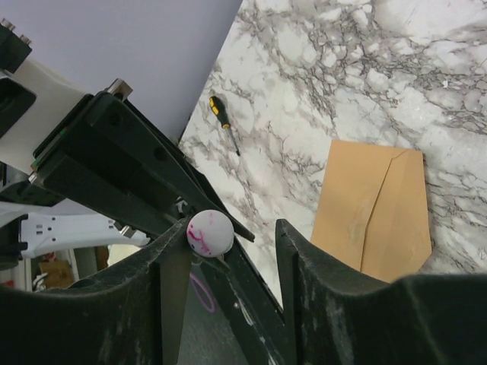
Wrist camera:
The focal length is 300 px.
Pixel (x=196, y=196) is 0.288m above the table.
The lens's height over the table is 0.393m.
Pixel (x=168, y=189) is 0.303m above the table.
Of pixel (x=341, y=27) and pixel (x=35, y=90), pixel (x=341, y=27) is lower.
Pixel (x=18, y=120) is 0.380m above the table.
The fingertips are 0.296m off the table.
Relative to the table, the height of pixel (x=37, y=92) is 0.373m.
